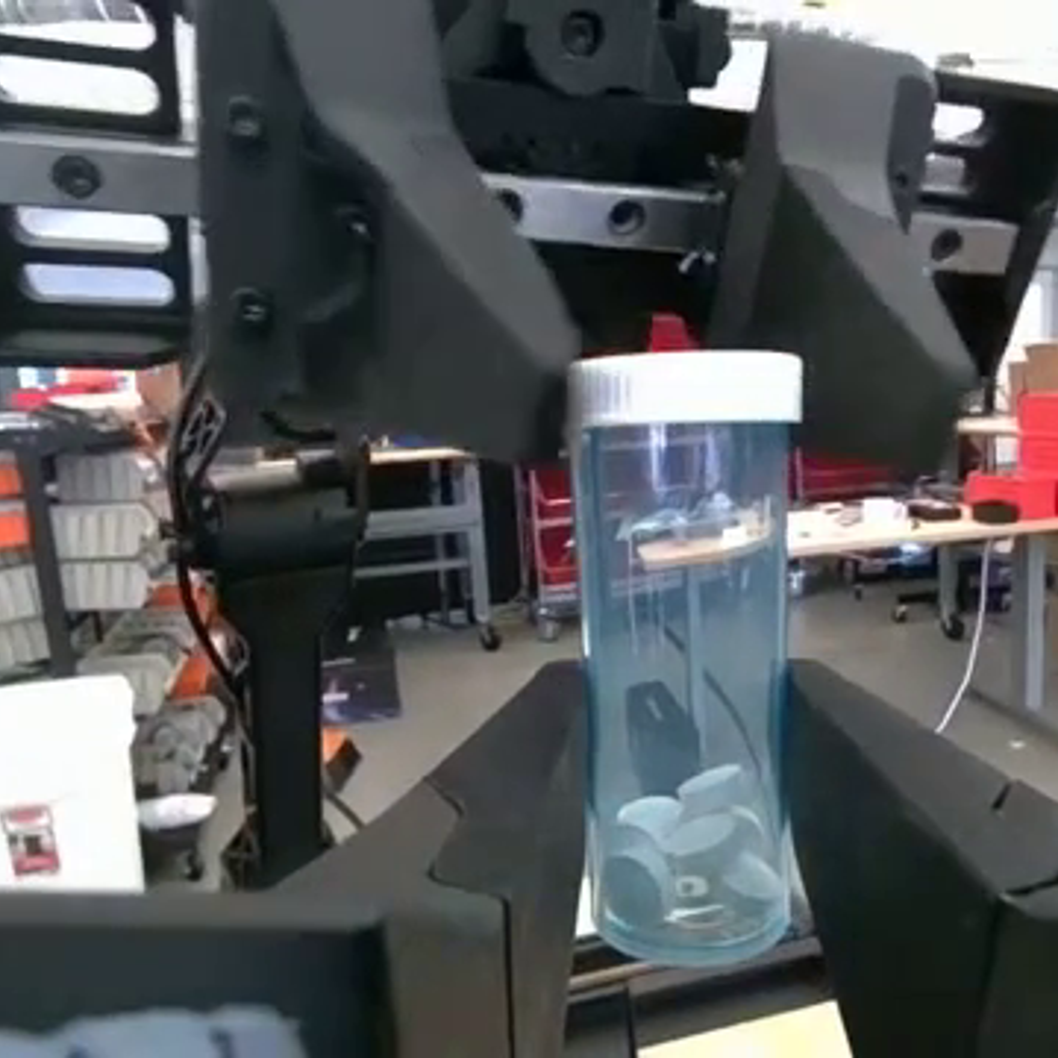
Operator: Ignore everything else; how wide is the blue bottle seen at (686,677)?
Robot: 2.1 cm
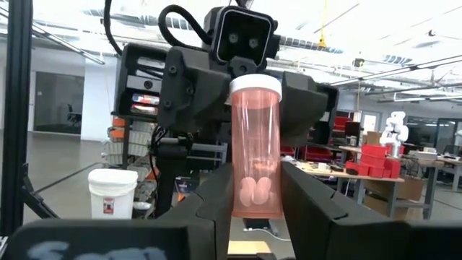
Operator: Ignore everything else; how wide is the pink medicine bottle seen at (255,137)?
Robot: 2.1 cm
